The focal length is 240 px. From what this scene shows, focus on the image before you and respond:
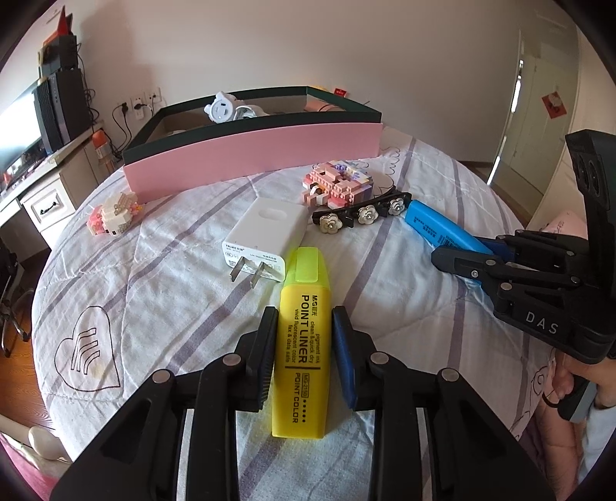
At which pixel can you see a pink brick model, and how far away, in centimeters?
(339,183), 17.6 centimeters

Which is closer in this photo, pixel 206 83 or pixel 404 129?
pixel 206 83

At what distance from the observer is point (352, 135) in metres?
0.233

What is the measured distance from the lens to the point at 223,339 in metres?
0.108

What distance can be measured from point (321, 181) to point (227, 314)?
122 mm

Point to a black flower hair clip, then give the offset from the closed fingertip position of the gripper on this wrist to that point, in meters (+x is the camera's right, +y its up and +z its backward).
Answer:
[362,214], offset (0.044, 0.063, -0.036)

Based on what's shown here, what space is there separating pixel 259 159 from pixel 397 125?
1714 mm

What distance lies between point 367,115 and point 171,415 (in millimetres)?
287

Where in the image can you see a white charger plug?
[266,235]

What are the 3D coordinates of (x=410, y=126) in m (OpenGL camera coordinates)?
(0.839, 0.992, -1.520)

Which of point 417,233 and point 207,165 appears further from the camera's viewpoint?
point 207,165

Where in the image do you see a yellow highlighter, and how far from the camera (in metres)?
[304,339], 0.099 metres

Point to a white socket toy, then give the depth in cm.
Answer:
(221, 108), 28.6 cm

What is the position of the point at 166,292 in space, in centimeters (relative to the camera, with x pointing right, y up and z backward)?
(-8.2, -2.3, -12.5)

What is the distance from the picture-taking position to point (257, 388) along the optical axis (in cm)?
6.9

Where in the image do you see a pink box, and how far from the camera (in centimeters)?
(254, 150), 21.0 centimeters

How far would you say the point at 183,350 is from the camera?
0.101 meters

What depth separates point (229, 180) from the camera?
0.712 ft

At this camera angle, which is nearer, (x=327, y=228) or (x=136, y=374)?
(x=136, y=374)

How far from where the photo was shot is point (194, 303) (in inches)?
4.77

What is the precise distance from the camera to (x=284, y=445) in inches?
2.88

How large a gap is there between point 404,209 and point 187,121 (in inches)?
14.87

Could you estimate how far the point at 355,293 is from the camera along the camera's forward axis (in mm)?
129
